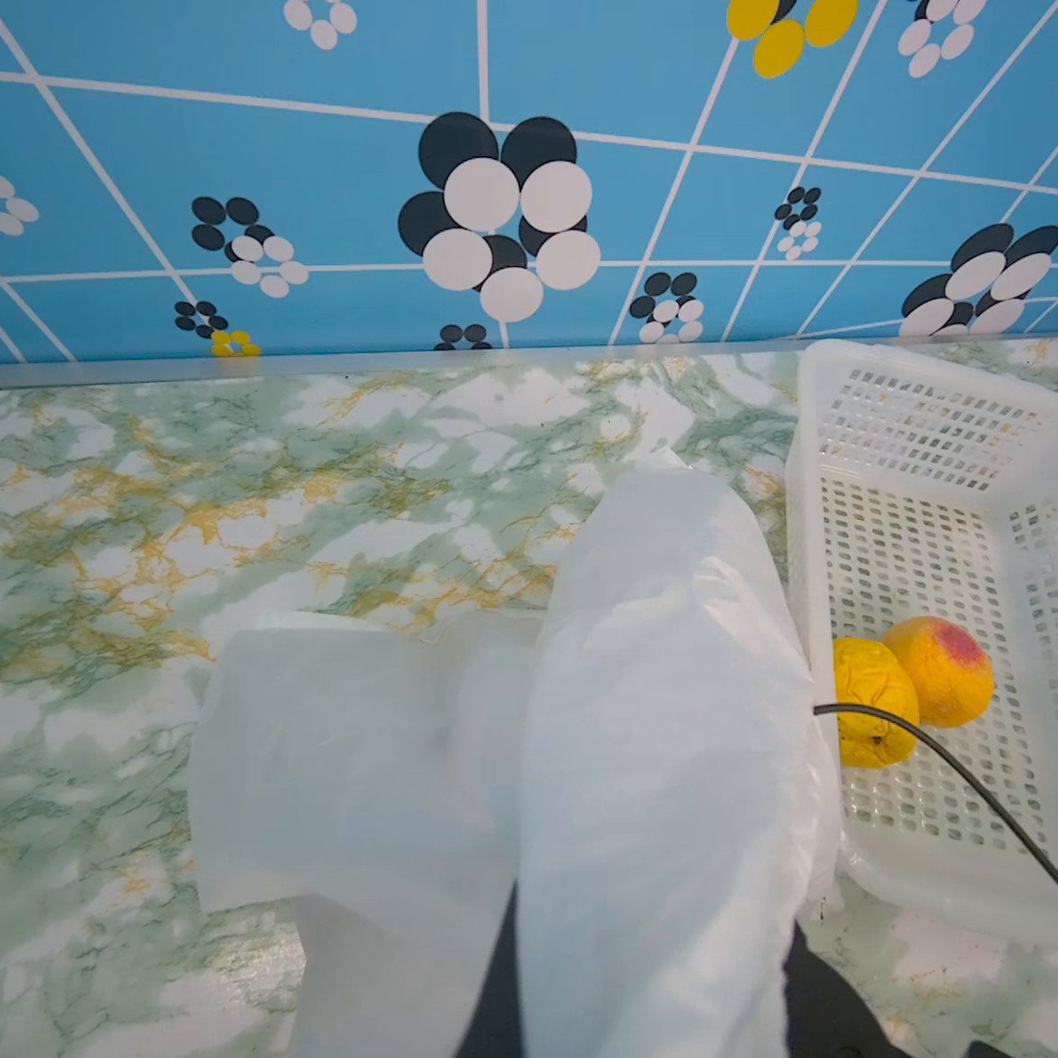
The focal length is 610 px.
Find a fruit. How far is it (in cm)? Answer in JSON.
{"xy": [946, 663], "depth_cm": 39.4}
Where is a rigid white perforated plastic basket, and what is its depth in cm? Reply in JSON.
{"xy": [970, 501], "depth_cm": 53.9}
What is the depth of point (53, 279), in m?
0.439
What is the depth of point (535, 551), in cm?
46.1
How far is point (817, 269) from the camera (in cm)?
57.0
